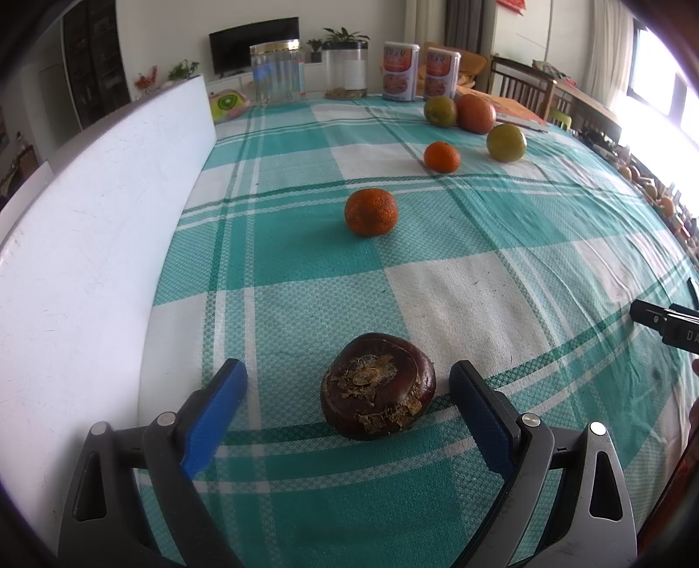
- Which is nearer in depth, pixel <406, 323> or pixel <537, 112>?
(1) pixel <537, 112> (2) pixel <406, 323>
- 2
- More than 4 centimetres between the camera and pixel <340, 488>?
(1) Yes (2) No
- 1
- nearer the camera? pixel <384, 155> or pixel <429, 388>
(1) pixel <384, 155> (2) pixel <429, 388>
- 2
